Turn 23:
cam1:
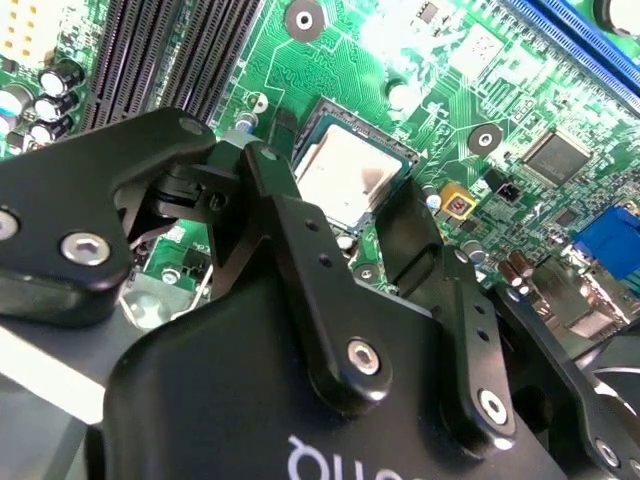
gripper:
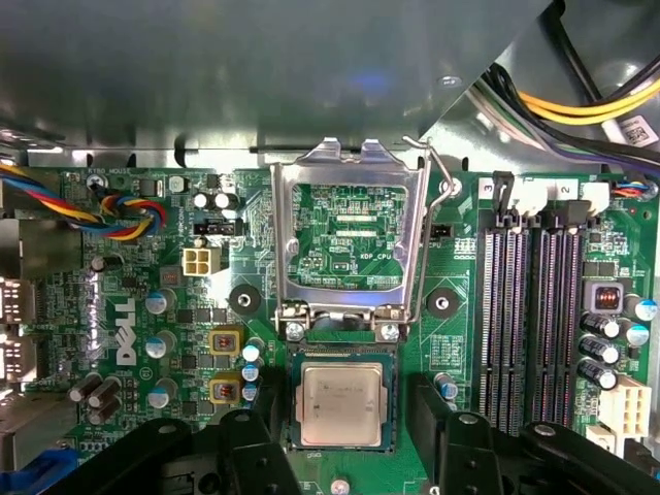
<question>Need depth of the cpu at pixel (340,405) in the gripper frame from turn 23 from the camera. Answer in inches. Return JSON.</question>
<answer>{"answer_in": 6.0}</answer>
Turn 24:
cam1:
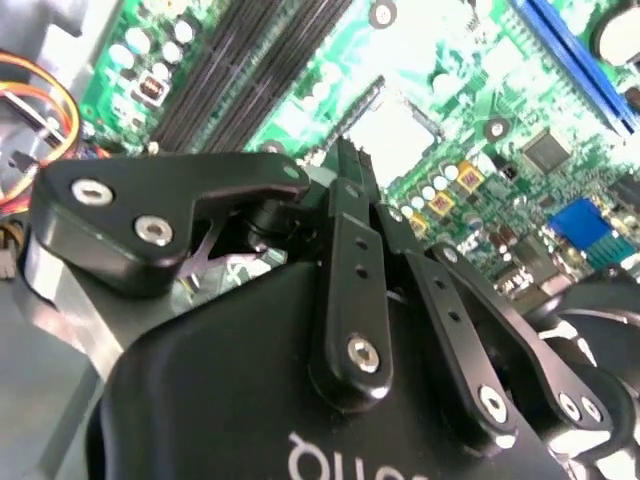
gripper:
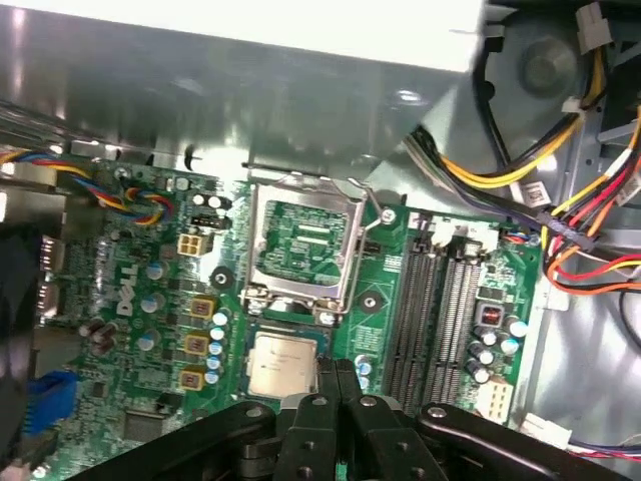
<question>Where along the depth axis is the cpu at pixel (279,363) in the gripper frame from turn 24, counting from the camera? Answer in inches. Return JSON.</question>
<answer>{"answer_in": 7.6}</answer>
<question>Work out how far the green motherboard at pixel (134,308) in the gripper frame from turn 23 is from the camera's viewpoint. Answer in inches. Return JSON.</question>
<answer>{"answer_in": 6.1}</answer>
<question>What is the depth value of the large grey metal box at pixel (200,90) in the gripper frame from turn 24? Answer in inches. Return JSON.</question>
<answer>{"answer_in": 3.2}</answer>
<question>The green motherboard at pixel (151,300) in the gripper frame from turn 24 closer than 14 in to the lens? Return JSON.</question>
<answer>{"answer": true}</answer>
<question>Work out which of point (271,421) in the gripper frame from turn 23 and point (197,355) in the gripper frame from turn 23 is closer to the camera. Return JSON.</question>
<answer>{"answer": "point (271,421) in the gripper frame from turn 23"}</answer>
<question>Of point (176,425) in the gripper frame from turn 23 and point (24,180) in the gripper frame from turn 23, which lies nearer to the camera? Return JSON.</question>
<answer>{"answer": "point (24,180) in the gripper frame from turn 23"}</answer>
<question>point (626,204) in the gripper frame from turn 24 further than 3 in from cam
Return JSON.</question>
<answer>{"answer": true}</answer>
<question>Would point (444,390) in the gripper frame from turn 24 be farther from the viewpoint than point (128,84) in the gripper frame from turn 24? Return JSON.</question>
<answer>{"answer": true}</answer>
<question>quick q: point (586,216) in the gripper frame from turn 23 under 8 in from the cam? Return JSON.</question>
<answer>{"answer": true}</answer>
